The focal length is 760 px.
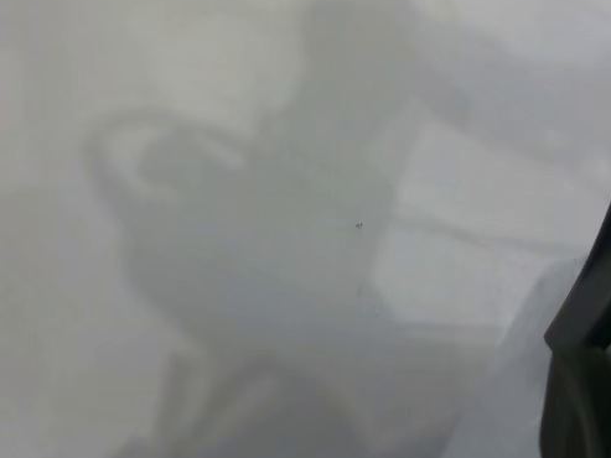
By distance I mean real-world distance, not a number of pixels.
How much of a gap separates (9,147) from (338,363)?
15.3cm

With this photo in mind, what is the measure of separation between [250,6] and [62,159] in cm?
12.7

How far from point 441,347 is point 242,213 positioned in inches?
4.32

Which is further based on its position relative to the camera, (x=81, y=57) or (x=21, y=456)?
(x=81, y=57)

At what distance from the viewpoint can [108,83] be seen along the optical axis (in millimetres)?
313

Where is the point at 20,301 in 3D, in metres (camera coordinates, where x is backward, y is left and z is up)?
(-0.264, 0.097, -0.025)

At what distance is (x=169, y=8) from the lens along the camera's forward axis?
341mm

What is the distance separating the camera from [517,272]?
382 mm

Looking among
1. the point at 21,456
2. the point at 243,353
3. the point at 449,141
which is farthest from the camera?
the point at 449,141

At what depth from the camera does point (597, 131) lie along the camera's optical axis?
45.6 centimetres

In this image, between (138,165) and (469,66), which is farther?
(469,66)

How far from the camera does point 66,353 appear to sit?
0.866ft

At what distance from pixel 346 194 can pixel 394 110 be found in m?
0.06

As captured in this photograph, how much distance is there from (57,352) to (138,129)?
9.7 cm

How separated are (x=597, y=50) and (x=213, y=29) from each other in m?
0.27

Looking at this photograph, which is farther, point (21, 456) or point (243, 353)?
point (243, 353)

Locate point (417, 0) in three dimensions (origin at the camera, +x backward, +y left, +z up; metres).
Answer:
(-0.423, -0.062, 0.128)

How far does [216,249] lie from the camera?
308 mm

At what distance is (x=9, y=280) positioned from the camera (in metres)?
0.27

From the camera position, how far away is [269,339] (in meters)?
0.30

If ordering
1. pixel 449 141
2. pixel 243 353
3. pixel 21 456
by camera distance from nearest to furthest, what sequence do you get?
pixel 21 456 < pixel 243 353 < pixel 449 141

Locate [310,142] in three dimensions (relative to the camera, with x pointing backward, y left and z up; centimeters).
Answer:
(-35.1, -0.2, 4.0)

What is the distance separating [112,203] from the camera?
294 mm
